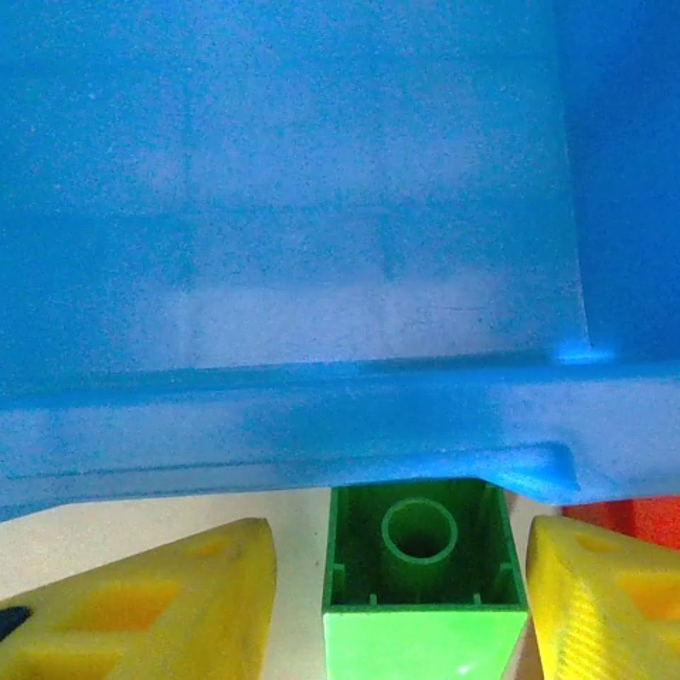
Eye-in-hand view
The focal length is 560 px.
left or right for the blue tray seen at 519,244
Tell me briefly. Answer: Right, that's it.
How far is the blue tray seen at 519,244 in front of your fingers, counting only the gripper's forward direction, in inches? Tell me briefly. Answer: That'd be 1.9in.
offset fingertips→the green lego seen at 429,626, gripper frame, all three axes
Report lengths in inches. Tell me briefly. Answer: Head 0.2in to the right, 0.1in down and 0.5in back.
